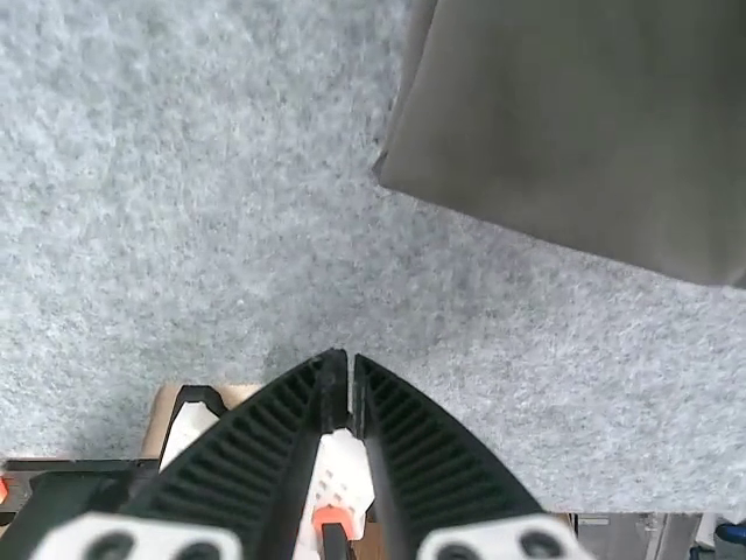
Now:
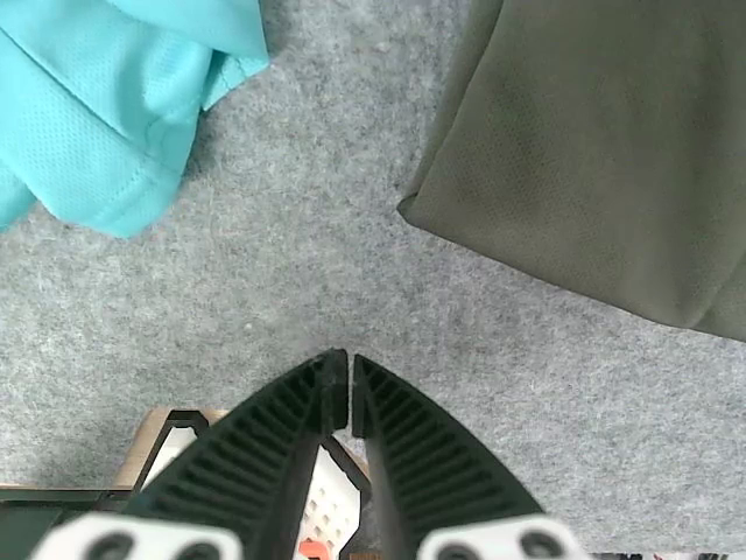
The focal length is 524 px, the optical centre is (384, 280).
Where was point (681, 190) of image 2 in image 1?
[710, 124]
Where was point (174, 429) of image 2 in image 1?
[186, 404]
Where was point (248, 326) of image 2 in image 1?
[241, 301]
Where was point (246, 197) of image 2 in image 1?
[215, 167]
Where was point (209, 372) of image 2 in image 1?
[209, 349]
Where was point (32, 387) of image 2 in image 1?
[47, 370]
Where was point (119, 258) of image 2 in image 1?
[100, 241]
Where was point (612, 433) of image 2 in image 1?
[648, 394]
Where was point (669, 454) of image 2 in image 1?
[716, 414]
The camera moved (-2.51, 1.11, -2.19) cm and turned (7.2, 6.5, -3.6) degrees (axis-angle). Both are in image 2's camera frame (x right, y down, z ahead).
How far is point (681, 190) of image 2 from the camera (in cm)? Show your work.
In image 1: (710, 124)
Lens distortion: small
Without the rotation = (710, 124) rotated by (-7.2, -6.5, 3.6) degrees = (632, 218)
Disparity in x = 632 - 681 = -49 px
Pixels from centre = 632 - 384 = 248 px
Depth = (focal length × move right - pixels from centre × move ahead) / disparity = (524 × (-2.51) - 248 × (-2.19)) / (-49) = (-1315.24 - (-543.12)) / (-49) = -772.12 / (-49) = 15.8 cm
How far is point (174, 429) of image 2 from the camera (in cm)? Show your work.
In image 1: (186, 404)
Lens distortion: small
Without the rotation = (186, 404) rotated by (-7.2, -6.5, 3.6) degrees = (95, 469)
Disparity in x = 95 - 174 = -79 px
Pixels from centre = 95 - 384 = -289 px
Depth = (focal length × move right - pixels from centre × move ahead) / disparity = (524 × (-2.51) - (-289) × (-2.19)) / (-79) = (-1315.24 - 632.91) / (-79) = -1948.15 / (-79) = 24.7 cm
